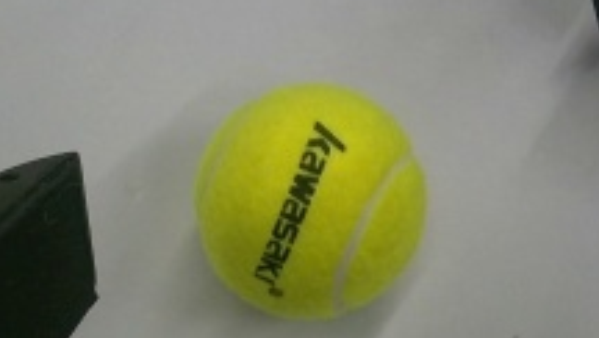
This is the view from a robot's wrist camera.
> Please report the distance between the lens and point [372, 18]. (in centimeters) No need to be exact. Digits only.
26
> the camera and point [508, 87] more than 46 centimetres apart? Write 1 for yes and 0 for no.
0
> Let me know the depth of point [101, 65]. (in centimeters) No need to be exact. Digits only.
22
